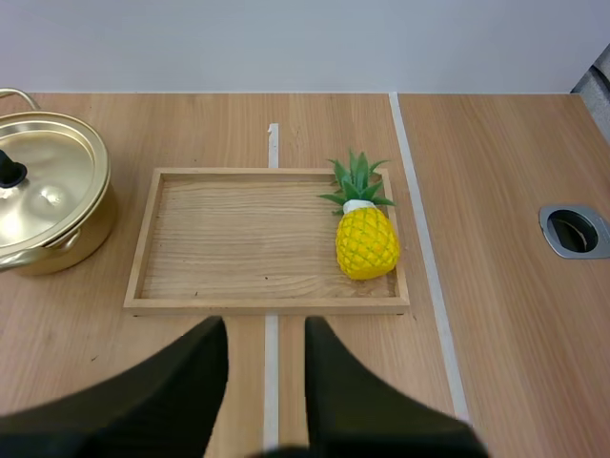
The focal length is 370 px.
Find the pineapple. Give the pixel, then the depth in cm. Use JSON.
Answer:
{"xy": [367, 243], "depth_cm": 32.3}

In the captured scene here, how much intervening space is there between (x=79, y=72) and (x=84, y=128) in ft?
0.506

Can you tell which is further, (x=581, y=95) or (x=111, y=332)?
(x=581, y=95)

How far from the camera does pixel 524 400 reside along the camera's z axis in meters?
0.325

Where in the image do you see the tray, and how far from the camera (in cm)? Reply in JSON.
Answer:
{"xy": [249, 239], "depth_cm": 38.5}

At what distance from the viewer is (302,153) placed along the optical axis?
454 millimetres

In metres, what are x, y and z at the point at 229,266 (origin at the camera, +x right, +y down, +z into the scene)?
(-0.078, 0.034, 0.369)

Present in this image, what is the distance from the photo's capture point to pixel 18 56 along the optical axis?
0.444m

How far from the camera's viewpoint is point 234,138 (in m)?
0.462

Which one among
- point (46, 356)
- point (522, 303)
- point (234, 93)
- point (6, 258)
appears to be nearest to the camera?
point (6, 258)

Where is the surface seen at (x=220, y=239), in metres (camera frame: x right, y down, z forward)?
(-0.090, 0.008, 0.383)

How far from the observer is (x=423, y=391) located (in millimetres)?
326

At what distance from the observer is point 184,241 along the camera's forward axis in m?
0.381

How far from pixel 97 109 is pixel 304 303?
15.03 inches

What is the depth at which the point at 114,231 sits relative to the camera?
394mm

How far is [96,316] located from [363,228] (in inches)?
10.44

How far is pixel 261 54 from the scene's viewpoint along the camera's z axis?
1.492 ft

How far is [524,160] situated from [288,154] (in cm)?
29.7

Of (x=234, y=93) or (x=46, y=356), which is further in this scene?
(x=234, y=93)
